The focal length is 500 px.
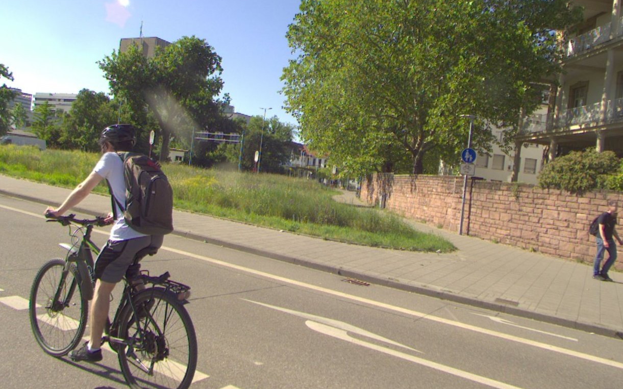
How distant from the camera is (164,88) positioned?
37.9m

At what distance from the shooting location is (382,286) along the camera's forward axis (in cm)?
929

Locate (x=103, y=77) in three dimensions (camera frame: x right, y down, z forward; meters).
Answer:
(-16.13, -8.73, 38.13)

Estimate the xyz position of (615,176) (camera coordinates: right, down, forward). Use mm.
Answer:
(9057, -517, 15475)

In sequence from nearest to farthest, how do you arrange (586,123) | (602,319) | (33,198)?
1. (602,319)
2. (33,198)
3. (586,123)

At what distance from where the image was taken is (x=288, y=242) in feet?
40.1

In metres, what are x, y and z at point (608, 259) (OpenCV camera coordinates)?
(7.14, 1.49, 12.53)

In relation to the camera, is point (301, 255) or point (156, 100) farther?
point (156, 100)

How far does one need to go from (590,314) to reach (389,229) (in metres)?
7.23

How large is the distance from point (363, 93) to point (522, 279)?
840 inches

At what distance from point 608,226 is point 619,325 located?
523cm

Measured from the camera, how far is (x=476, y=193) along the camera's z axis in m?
20.2

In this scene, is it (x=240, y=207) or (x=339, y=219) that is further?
(x=240, y=207)

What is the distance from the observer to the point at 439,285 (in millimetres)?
9341

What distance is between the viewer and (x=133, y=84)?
37.9m

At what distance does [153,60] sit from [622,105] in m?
32.7

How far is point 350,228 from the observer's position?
593 inches

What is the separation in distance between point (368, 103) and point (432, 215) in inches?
294

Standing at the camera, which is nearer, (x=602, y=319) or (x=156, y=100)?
(x=602, y=319)

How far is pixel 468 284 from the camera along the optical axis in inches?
387

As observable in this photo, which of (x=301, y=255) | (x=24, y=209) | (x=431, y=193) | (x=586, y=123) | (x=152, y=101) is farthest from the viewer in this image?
(x=152, y=101)

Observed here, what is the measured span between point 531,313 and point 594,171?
9844 millimetres

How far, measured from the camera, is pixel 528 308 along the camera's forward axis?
27.7 feet
